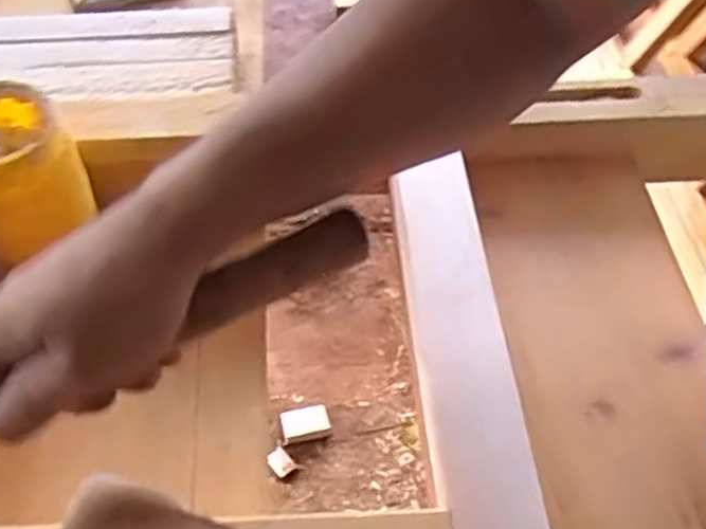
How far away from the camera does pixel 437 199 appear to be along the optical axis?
0.521 metres

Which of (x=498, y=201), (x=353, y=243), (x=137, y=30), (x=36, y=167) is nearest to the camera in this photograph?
(x=353, y=243)

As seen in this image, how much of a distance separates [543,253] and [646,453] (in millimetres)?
161

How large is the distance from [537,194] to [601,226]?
2.14 inches

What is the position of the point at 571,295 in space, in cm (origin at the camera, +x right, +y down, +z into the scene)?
(15.4, 2.3, 55.2)

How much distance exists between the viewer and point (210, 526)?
345mm

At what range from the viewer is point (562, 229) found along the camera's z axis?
0.595 m

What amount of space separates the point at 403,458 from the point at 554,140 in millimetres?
914

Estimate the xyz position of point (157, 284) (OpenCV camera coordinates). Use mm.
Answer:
(-88, 9, 327)

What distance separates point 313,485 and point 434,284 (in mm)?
935

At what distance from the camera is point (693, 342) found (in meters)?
0.537

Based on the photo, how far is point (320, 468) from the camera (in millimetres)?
1366

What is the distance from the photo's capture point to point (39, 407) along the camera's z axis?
32.4 centimetres

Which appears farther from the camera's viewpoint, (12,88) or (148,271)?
(12,88)

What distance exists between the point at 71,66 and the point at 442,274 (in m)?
0.390

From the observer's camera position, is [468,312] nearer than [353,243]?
No

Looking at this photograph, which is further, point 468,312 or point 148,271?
point 468,312

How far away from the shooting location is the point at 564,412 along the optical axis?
0.494 meters

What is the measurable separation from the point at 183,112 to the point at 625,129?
350 mm

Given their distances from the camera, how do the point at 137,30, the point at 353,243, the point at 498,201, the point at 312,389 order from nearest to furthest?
the point at 353,243 < the point at 498,201 < the point at 137,30 < the point at 312,389

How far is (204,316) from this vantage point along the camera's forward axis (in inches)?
14.73

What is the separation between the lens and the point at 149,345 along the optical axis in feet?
1.089

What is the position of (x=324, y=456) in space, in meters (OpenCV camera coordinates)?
(-0.055, 0.357, 1.382)
